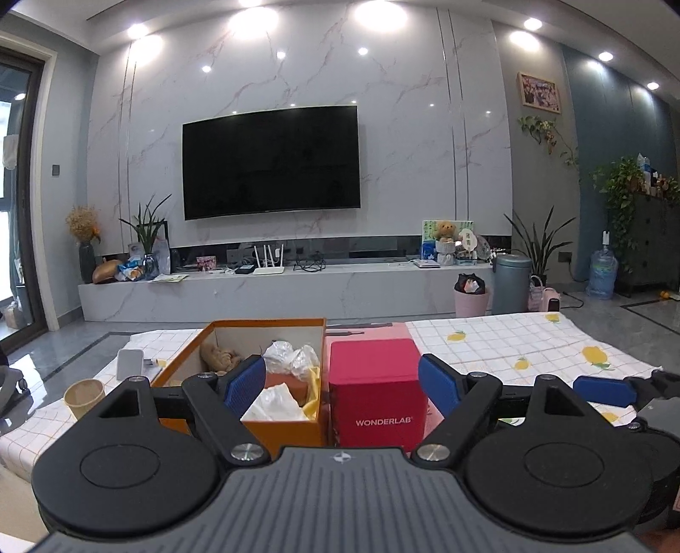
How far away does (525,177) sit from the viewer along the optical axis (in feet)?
6.60

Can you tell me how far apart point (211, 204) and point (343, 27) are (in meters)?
1.57

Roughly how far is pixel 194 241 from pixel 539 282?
7.871 ft

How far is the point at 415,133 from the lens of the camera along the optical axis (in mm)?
1915

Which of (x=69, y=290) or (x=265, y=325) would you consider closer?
(x=265, y=325)

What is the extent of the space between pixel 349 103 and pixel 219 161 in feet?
3.06

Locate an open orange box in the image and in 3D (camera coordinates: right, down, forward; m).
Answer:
(221,340), at (-0.213, 0.100, 0.527)

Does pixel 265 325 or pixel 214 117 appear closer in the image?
pixel 265 325

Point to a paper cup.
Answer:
(84,398)

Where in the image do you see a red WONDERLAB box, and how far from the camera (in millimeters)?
(374, 394), 328 millimeters

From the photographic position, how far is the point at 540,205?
6.752 feet

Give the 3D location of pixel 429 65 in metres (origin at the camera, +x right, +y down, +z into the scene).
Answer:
(0.616, -1.551, 1.792)

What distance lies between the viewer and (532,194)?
6.689 feet

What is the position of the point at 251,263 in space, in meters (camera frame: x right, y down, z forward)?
(-0.604, -0.140, 2.061)

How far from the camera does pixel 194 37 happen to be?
5.447 ft

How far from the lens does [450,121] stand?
74.74 inches

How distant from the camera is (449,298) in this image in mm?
1917

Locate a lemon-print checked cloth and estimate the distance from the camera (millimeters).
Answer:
(510, 345), 619 millimeters

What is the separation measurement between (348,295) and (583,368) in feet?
4.87

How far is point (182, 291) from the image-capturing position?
6.070 feet

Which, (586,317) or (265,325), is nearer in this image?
(265,325)
